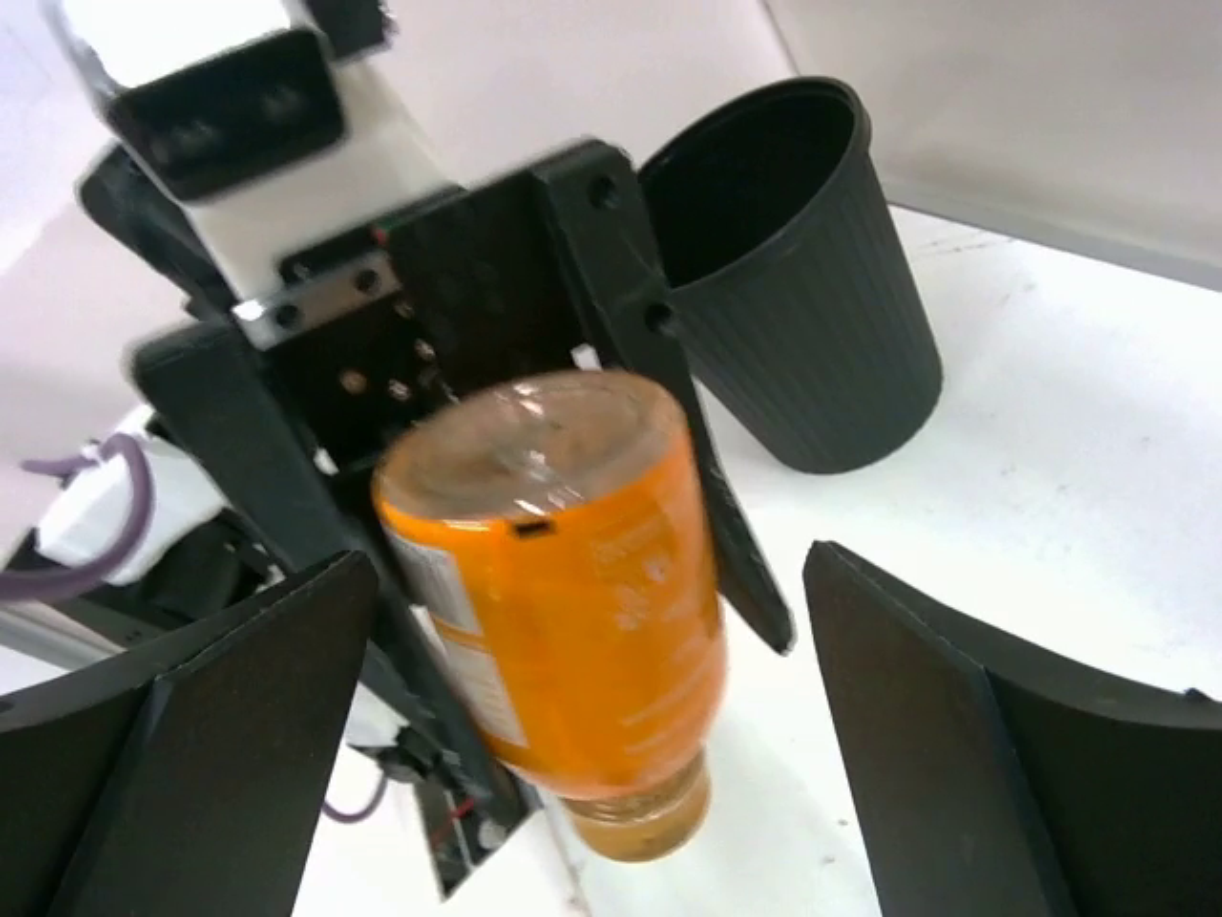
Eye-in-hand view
### Would the test x < width / 2 evaluate to true for the bin at <812, 316>?
Options: no | yes
no

### Sweeping your eyes across from the right edge, would the bin at <812, 316> be seen before or after the midpoint?
Options: after | before
before

